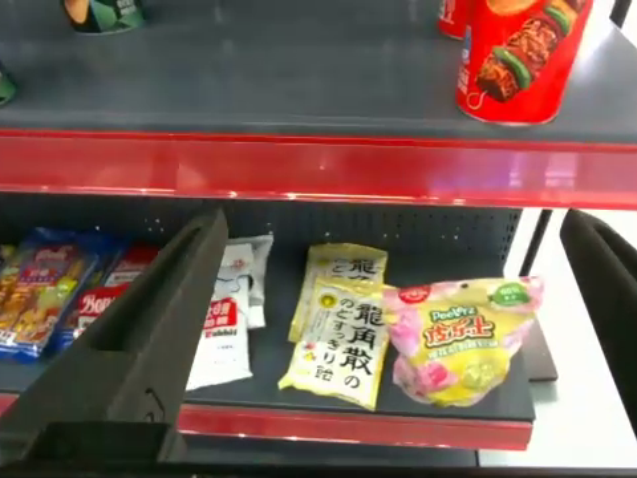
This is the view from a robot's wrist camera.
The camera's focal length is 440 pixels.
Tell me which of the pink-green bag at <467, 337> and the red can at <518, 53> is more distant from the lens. the pink-green bag
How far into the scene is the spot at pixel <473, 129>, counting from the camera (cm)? 25.3 centimeters
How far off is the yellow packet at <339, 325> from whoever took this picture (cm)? 63.6 centimeters
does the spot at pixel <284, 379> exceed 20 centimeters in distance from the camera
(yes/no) yes
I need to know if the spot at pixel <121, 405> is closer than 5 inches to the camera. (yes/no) yes
